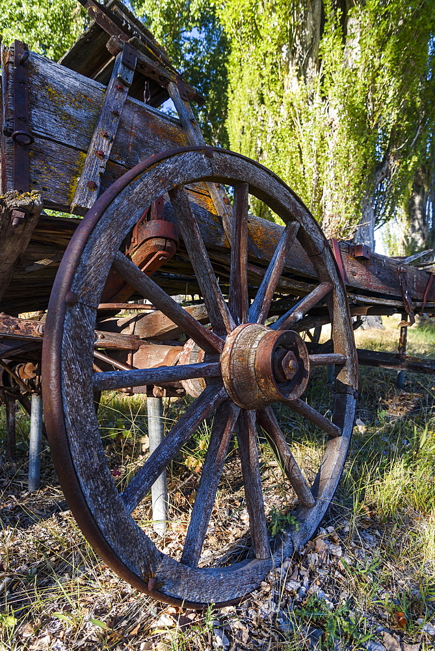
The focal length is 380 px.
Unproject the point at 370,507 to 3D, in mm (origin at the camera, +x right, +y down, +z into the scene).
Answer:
(905, 1072, 2268)

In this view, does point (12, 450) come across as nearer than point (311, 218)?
No

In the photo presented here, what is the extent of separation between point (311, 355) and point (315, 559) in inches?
38.4

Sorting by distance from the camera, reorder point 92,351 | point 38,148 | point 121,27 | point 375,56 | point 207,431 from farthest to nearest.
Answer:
point 375,56 > point 207,431 > point 121,27 > point 38,148 > point 92,351

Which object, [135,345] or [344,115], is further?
[344,115]

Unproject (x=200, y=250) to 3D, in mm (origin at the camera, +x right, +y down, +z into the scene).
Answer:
(-71, -314, 1620)

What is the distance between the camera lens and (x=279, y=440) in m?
1.84

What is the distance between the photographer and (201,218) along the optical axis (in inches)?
77.1

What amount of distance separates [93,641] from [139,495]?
0.73m

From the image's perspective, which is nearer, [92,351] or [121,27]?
[92,351]

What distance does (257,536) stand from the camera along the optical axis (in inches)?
64.2

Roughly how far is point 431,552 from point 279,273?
159 cm

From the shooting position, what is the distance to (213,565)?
5.88 ft

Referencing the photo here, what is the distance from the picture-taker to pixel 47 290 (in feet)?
8.11

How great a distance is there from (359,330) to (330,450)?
7495 mm

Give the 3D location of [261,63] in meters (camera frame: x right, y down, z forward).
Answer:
(0.85, -5.12, 7.53)

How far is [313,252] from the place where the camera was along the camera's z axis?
2.19m

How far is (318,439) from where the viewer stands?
9.90 ft

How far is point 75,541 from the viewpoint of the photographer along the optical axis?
6.76ft

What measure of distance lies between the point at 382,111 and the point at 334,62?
47.4 inches

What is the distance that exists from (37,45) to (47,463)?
9.81 metres

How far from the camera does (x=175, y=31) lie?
34.0 ft

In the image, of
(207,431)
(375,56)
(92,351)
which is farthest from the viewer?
(375,56)
